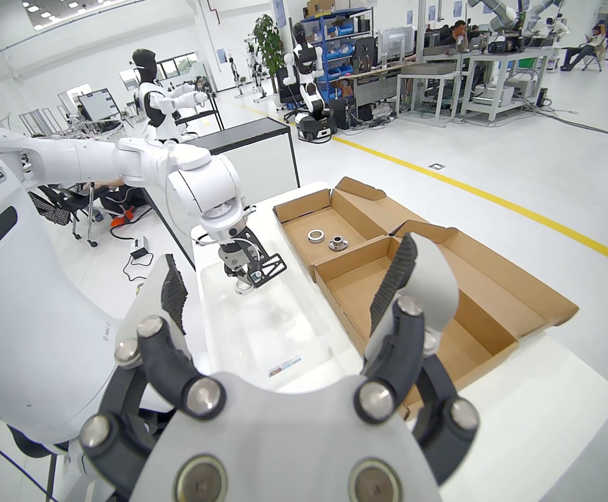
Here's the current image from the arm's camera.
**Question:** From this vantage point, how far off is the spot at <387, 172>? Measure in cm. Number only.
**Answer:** 252

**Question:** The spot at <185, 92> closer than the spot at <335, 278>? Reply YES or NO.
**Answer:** NO.

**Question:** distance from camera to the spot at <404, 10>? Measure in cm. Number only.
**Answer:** 389

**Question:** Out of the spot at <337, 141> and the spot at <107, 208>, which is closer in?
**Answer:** spot at <107, 208>

